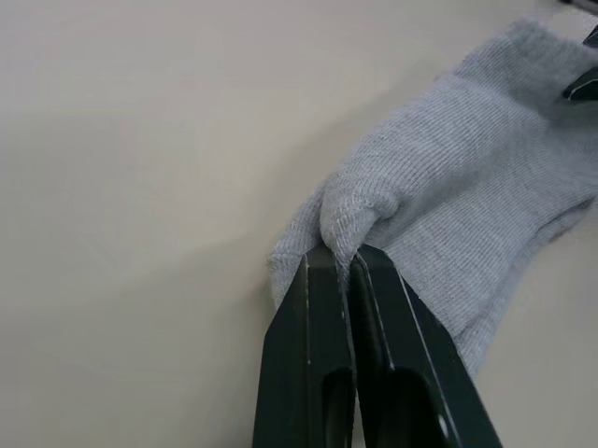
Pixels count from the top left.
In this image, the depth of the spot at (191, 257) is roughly 0.106 m.
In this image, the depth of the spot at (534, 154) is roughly 0.140 m.
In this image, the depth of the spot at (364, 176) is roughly 0.092 m.
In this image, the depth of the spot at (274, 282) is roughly 0.096 m.
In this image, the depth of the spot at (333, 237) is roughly 0.083 m.
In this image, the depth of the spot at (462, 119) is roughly 0.115 m.
